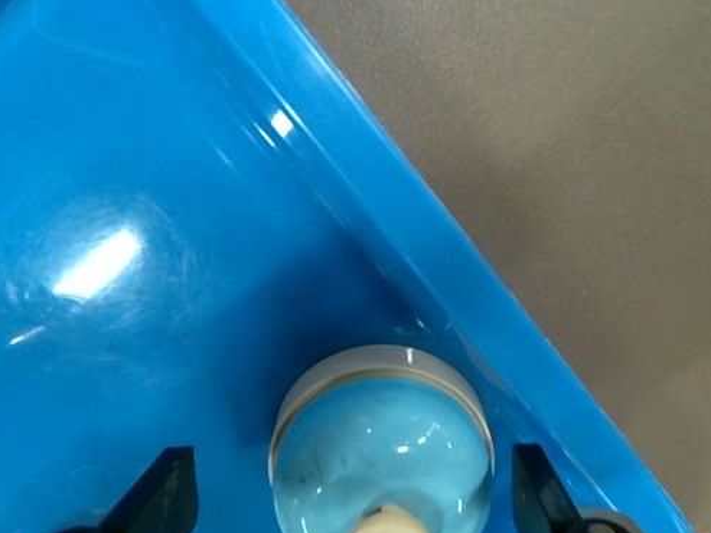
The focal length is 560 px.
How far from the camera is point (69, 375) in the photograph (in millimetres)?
166

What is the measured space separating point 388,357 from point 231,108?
76 mm

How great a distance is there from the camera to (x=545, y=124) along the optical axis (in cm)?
14.4

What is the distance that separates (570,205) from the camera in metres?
0.150

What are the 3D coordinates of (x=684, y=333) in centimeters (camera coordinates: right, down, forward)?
(9.7, 2.0, 15.9)

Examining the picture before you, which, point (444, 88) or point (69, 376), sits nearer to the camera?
point (444, 88)

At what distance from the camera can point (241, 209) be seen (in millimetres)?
150

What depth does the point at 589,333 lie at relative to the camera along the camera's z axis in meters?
0.160

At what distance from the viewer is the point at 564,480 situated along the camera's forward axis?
147mm

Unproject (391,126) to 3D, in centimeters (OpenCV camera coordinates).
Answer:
(1.0, -3.7, 14.6)

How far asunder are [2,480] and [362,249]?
0.434 feet

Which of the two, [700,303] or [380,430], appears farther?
[700,303]

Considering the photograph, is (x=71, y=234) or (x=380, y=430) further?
(x=71, y=234)

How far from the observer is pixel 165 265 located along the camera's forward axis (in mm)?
155

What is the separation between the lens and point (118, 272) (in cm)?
15.7

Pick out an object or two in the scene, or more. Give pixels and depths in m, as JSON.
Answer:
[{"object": "blue bell", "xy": [381, 468], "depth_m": 0.130}]

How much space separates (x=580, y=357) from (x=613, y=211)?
0.146 ft
